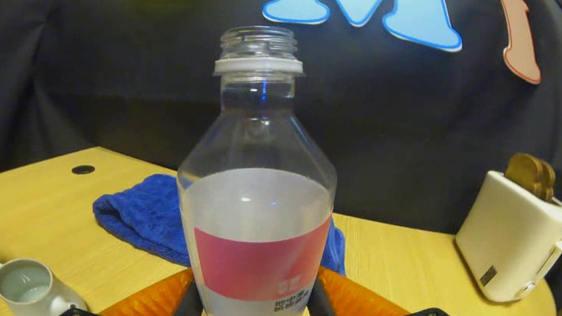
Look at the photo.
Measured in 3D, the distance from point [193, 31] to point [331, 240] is 470 mm.
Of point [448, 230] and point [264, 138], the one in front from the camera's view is point [264, 138].
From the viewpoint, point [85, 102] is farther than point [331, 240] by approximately 236 mm.
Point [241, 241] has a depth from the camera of 67 mm.
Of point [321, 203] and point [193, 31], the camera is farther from point [193, 31].
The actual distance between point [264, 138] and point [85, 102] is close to 660 mm.
